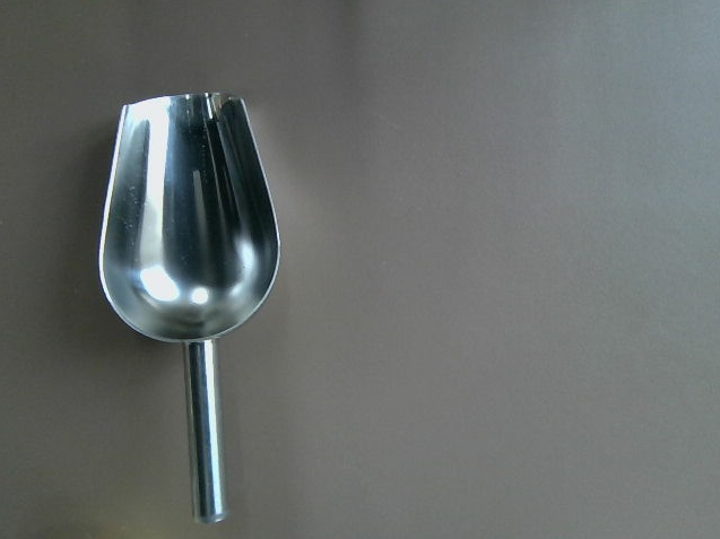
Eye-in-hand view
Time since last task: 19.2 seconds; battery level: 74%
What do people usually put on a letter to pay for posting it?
A postage stamp
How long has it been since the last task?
It has been 19.2 seconds since the last task.
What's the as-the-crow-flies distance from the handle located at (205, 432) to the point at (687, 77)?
approx. 35.5 cm
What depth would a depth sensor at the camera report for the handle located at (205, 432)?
approx. 29.4 cm
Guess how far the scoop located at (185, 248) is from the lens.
approx. 29.3 cm
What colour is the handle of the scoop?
The handle is silver.
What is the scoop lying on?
A plain, flat surface
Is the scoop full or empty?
Empty
